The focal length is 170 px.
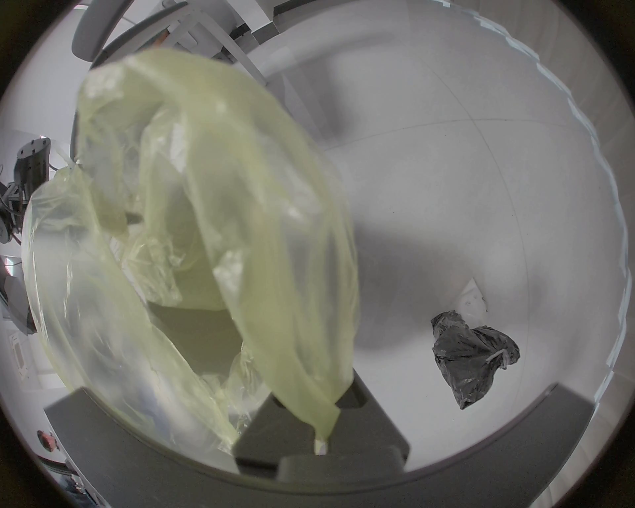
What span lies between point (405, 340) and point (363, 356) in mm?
85

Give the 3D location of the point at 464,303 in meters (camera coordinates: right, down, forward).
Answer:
(0.245, 0.082, 0.225)

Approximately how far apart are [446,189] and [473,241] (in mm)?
105

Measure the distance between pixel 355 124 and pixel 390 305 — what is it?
38.6 centimetres

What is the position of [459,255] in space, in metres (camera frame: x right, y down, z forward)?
(0.246, 0.002, 0.242)

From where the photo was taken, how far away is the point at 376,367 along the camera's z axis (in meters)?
0.280

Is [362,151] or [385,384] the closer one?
[385,384]

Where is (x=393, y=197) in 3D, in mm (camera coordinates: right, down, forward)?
(140, -103, 291)

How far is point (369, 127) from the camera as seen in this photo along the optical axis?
314mm

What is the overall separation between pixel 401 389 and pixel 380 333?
13.0cm

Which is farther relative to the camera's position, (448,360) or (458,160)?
(458,160)

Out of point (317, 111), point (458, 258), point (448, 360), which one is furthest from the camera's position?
point (317, 111)

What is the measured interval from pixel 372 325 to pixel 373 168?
0.298 m

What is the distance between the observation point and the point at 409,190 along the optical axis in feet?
0.920

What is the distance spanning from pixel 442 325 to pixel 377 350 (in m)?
0.127

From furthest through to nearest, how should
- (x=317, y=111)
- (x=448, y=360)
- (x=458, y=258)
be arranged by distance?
(x=317, y=111) → (x=458, y=258) → (x=448, y=360)

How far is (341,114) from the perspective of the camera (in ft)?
1.117

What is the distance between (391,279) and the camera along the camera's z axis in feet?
0.932

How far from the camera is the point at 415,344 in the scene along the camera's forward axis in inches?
10.17

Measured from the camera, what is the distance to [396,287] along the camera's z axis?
0.919ft

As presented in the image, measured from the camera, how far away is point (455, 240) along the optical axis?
0.246 metres

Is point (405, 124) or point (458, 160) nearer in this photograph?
point (458, 160)

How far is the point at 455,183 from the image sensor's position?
0.248 m
